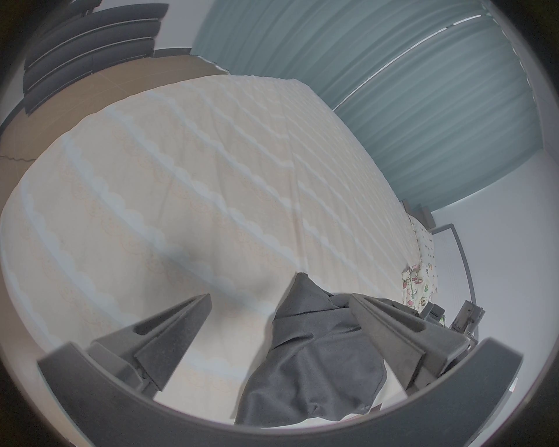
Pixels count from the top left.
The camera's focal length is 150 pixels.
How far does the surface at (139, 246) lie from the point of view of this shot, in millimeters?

105 millimeters.

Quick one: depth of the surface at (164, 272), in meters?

0.112 meters.

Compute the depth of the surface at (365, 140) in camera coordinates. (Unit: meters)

1.201 meters.

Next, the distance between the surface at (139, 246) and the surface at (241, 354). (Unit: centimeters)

14.2 centimeters.

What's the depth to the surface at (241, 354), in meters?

0.120 meters.

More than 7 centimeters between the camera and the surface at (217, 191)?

Yes.

